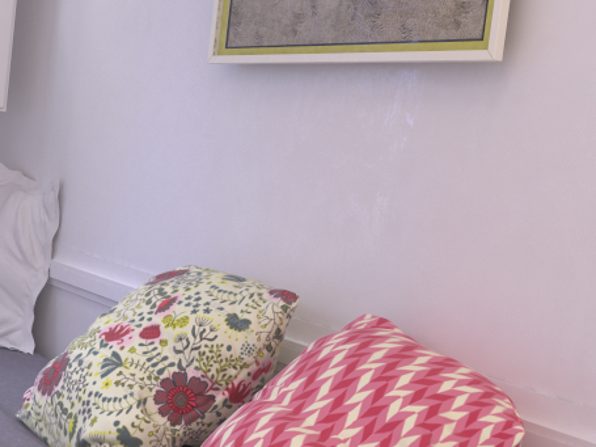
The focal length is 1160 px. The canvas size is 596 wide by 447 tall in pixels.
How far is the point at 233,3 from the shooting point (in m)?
2.83

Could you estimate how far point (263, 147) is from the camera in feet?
9.19

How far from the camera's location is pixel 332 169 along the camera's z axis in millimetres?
2586

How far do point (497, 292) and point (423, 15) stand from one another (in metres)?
0.55

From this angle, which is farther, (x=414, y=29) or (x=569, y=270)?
(x=414, y=29)

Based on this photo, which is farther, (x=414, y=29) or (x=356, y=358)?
(x=414, y=29)

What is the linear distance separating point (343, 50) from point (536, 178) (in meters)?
0.56

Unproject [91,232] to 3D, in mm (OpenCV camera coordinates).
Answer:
(-632, 28, 3511)

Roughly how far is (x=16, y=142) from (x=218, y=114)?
131 cm

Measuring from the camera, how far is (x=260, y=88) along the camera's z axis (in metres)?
2.83

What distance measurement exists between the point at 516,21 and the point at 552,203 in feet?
1.15

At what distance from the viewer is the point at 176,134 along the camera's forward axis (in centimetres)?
314

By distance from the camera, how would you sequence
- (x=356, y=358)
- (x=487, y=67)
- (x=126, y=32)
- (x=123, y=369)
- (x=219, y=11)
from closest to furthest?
(x=356, y=358)
(x=487, y=67)
(x=123, y=369)
(x=219, y=11)
(x=126, y=32)

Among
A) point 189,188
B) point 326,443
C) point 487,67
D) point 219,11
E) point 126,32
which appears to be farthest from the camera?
point 126,32

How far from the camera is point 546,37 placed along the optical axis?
6.97 ft

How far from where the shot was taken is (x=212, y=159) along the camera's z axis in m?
2.98

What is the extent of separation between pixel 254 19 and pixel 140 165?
71 cm

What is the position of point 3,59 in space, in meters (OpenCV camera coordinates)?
(-0.97, -0.54, 3.77)

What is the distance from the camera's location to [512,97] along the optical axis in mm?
2179

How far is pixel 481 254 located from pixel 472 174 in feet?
0.51

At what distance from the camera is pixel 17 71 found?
4049 mm

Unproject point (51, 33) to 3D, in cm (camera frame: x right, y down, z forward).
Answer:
(-82, -64, 383)

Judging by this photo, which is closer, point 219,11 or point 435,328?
point 435,328
